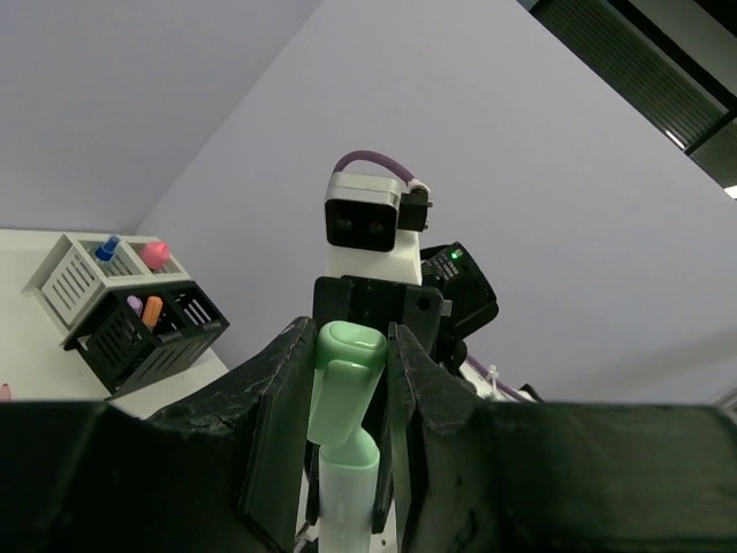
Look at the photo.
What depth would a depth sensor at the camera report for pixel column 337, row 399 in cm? 14.2
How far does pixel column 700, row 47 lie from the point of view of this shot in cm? 204.5
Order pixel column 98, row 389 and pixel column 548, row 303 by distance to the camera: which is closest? pixel column 98, row 389
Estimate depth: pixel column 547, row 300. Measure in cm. 78.9
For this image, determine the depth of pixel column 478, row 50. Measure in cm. 79.0
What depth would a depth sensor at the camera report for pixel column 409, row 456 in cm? 7.6
